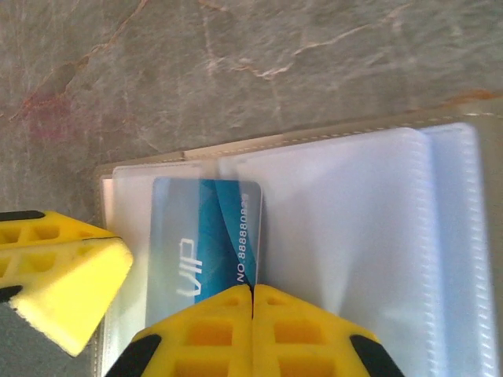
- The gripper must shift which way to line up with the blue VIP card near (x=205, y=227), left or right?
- left
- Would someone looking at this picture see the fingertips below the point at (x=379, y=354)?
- no
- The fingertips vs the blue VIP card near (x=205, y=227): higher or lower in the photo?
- lower
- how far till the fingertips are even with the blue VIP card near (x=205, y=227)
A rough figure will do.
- roughly 1 in
